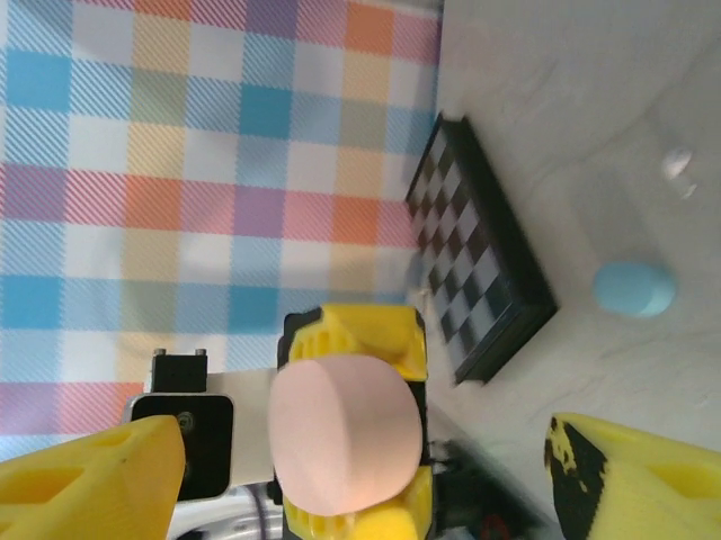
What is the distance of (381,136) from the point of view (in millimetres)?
821

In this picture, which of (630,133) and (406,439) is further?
(630,133)

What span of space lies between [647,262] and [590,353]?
0.322ft

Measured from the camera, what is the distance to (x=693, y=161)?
0.315m

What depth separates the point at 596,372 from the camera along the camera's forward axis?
1.287 feet

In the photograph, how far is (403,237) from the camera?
843 mm

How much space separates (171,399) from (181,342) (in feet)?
2.069

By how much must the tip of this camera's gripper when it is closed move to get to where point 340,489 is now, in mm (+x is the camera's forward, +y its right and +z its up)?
(9, -5, -16)

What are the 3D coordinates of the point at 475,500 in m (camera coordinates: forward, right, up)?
(0.526, 0.145, -0.274)

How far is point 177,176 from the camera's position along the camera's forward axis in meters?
0.744

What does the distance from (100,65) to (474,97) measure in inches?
23.37

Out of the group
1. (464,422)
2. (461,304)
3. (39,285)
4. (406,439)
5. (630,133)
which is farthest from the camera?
(39,285)

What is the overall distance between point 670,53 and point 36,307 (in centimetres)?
87.5

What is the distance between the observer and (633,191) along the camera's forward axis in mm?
364

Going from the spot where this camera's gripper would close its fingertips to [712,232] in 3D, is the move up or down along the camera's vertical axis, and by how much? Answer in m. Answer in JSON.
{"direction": "up", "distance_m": 0.062}

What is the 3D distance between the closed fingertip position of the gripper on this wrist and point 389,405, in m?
0.018

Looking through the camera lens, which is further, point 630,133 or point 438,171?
point 438,171

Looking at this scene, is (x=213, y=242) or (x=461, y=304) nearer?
(x=461, y=304)

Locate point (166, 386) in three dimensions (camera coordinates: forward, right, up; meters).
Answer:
(0.189, -0.081, -0.049)

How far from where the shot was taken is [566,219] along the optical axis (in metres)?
0.442

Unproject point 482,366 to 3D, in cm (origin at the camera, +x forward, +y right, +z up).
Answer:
(53.0, 15.3, -11.4)

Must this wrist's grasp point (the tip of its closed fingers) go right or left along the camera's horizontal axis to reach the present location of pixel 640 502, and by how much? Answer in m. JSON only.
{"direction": "right", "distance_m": 0.039}

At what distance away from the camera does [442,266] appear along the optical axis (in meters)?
0.625

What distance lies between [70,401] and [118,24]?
2.047ft

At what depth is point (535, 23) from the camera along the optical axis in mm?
508

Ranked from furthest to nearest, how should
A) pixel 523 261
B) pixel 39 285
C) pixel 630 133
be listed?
1. pixel 39 285
2. pixel 523 261
3. pixel 630 133

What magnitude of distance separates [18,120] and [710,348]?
2.983 ft
